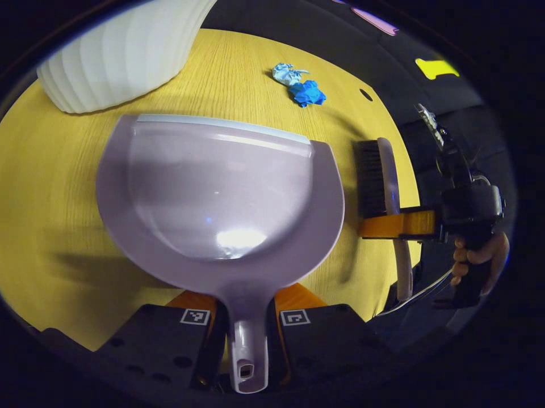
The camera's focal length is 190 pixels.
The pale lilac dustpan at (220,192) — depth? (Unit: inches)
5.5 inches
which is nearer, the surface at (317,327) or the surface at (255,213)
The surface at (317,327)
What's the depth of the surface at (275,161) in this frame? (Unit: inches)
6.2 inches
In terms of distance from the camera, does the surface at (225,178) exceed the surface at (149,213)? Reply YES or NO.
YES
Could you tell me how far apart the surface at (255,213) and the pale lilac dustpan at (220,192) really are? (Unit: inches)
1.4 inches
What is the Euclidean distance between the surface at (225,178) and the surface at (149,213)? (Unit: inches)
2.7 inches
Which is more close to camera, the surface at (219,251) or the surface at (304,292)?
The surface at (304,292)
